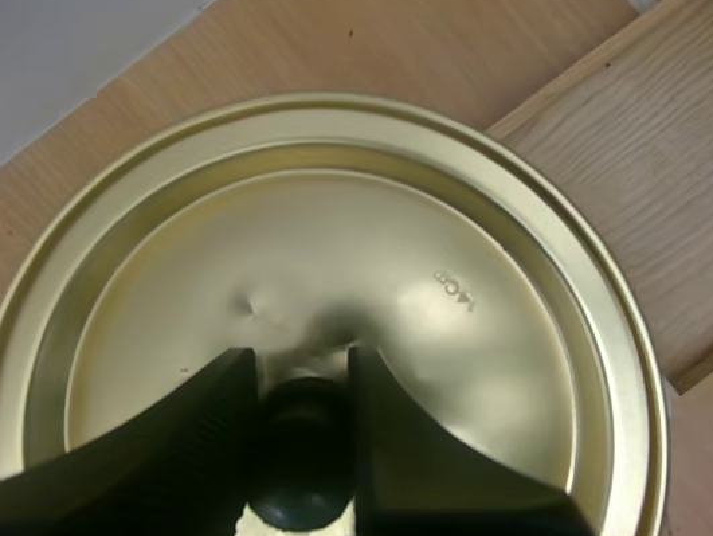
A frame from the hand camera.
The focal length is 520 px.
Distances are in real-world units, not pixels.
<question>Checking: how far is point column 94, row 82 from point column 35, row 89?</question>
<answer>approx. 3.1 centimeters</answer>
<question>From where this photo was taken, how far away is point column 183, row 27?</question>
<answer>approx. 28.2 centimeters</answer>
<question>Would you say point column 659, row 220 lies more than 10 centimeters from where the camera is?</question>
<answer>yep</answer>
